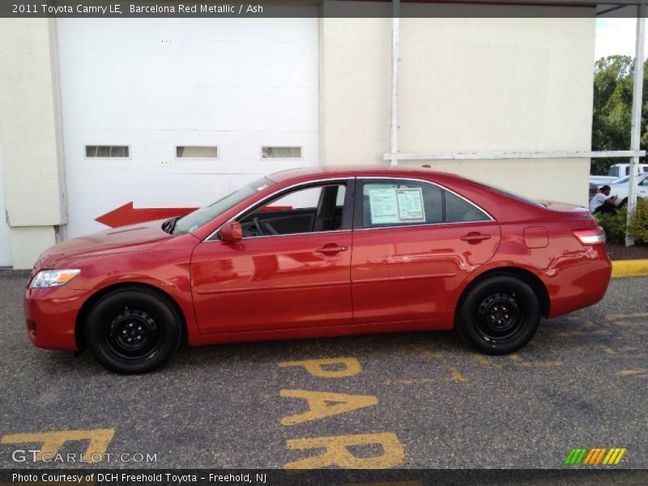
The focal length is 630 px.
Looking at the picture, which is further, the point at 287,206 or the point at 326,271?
the point at 287,206

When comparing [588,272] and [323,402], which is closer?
[323,402]

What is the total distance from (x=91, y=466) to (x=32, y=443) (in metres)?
0.50

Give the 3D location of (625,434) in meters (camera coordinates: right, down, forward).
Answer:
(1.81, 1.15, 3.77)

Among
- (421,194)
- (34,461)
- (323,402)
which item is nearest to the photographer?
(34,461)

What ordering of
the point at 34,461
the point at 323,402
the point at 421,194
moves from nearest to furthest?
the point at 34,461 → the point at 323,402 → the point at 421,194

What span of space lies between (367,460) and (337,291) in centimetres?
156

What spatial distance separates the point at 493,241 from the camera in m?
4.96

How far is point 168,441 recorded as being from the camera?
369cm

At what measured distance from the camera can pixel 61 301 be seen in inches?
177

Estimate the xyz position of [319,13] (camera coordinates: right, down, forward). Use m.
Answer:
(-0.06, -3.18, 8.69)

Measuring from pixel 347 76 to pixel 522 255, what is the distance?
4.53 metres

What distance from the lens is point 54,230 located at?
27.1 ft

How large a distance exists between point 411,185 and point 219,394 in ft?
7.26

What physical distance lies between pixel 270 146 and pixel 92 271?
459cm

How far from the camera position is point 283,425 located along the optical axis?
389cm

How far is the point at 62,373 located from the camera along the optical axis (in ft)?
15.7

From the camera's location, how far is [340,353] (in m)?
5.18

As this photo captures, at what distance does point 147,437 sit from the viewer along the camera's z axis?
3734 mm

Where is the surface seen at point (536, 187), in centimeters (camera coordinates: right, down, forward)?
(311, -81, 916)

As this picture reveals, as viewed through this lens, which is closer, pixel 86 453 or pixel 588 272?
pixel 86 453

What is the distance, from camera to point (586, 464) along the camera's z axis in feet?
11.3

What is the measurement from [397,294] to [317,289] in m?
0.63
